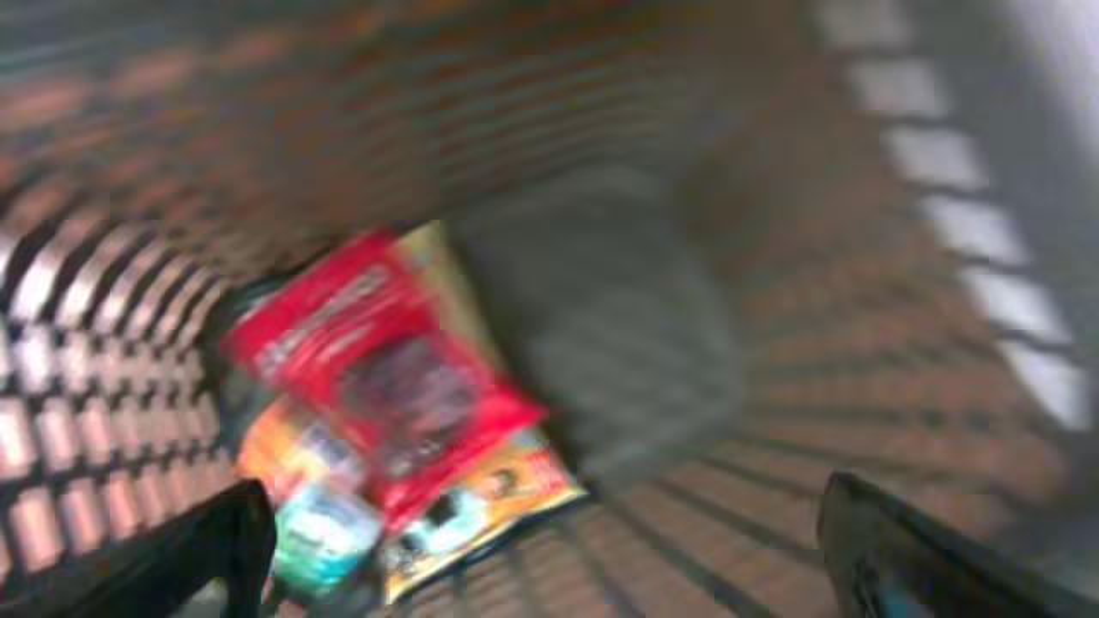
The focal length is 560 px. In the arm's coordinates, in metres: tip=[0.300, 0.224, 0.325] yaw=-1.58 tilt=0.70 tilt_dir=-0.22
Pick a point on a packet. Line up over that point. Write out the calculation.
Packet: at (346, 342)
Where the gripper would land: (477, 456)
Offset right in the image ≈ -0.082 m
Offset up in the image ≈ 0.066 m
Image right, in the arm's axes = (cos(yaw), sin(yaw)) = (cos(-1.58), sin(-1.58)) = (-0.009, -1.000)
Image up, in the arm's axes = (-sin(yaw), cos(yaw)) = (1.000, -0.009)
Move = offset right × image right + offset up × image up = -0.082 × (-0.009, -1.000) + 0.066 × (1.000, -0.009) = (0.067, 0.081) m
New position = tip + move = (0.300, 0.224) + (0.067, 0.081) = (0.367, 0.305) m
Length of the move = √(0.067² + 0.081²) = 0.105 m
Lined up before the move (within 0.02 m)? 0.105 ≥ 0.02, so no
